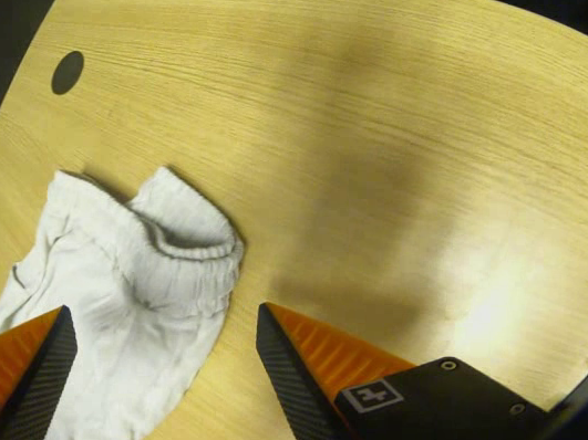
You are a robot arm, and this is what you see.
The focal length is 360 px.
Can you tell how far the white trousers at (120, 311) is from the camera? -> About 219 mm
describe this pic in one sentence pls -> A white garment with a gathered elastic band lies on a light wood-grain table, with black and orange gripper fingers at the bottom of the view.
Determine whether the wooden worktop at (396, 121) or point (95, 265) is closer to the camera. -> The wooden worktop at (396, 121)
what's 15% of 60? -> 15% of 60 is 9.
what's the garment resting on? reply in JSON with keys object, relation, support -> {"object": "garment", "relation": "on", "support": "wooden table"}
How much is the distance from point (95, 265) to the white trousers at (120, 311)? -> About 47 mm
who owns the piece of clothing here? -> Can't tell from the photo.
